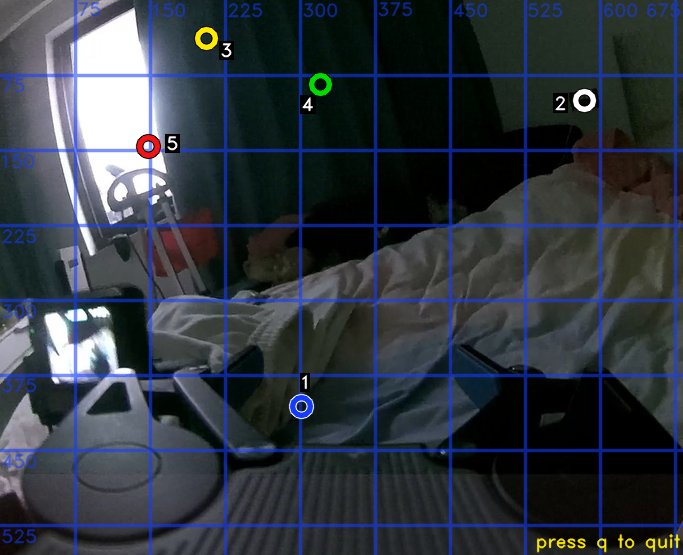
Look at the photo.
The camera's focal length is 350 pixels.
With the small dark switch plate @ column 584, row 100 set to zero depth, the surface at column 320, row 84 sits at 42.5 centimeters.
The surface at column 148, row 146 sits 157.1 centimeters from the camera.
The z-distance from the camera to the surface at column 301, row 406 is 34.5 centimeters.
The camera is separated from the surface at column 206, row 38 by 127.1 centimeters.
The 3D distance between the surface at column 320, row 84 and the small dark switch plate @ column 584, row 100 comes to 120.8 centimeters.
